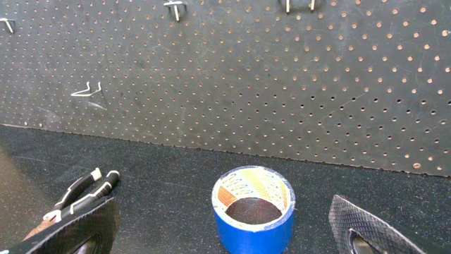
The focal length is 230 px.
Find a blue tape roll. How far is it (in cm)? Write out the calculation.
Position in the image: (263, 238)
Edges: (214, 209), (293, 209)
Size in the image = 293 − 214 = 79 px
True size ≈ 7.9 cm
Depth = focal length × true size / size in the image = 230 × 7.9 / 79 = 23.0 cm
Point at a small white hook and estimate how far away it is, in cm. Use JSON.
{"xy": [75, 94], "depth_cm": 45.7}
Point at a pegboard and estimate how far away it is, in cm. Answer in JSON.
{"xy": [313, 85], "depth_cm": 31.6}
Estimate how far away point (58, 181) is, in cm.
37.3
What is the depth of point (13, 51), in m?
0.466
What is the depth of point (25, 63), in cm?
47.1
